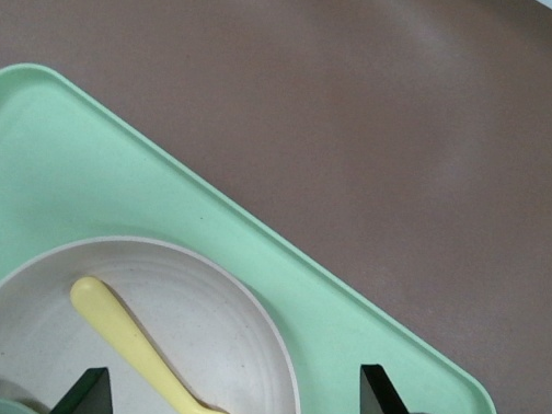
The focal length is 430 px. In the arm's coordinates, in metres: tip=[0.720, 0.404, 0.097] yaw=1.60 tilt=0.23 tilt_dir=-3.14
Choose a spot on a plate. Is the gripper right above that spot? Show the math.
Plate: pixel (219, 318)
Going straight down, the gripper lands at: (244, 337)
Gap right in the picture: about -0.015 m
Gap up in the picture: about 0.011 m
Picture right, in the arm's axes = (cos(yaw), sin(yaw)) = (cos(1.60), sin(1.60)) = (-0.029, 1.000)
Picture up, in the arm's axes = (-sin(yaw), cos(yaw)) = (-1.000, -0.029)
Move = gap right * picture right + gap up * picture up = -0.015 * (-0.029, 1.000) + 0.011 * (-1.000, -0.029) = (-0.011, -0.015) m
Goal = tip + move = (0.720, 0.404) + (-0.011, -0.015) = (0.709, 0.389) m
Length of the move = sqrt((-0.011)^2 + (-0.015)^2) = 0.019 m
Lined up (within 0.02 m)? 0.019 < 0.02, so yes
